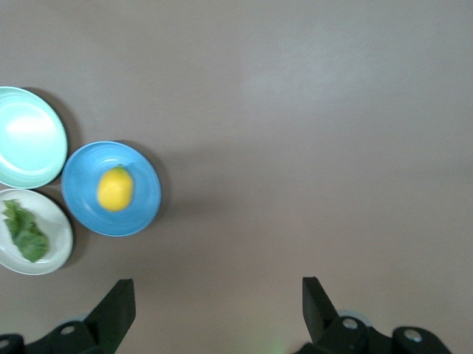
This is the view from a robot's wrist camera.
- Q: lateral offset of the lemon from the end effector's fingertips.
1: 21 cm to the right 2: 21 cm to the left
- 2
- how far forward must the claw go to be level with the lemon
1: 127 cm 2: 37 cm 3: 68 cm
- 2
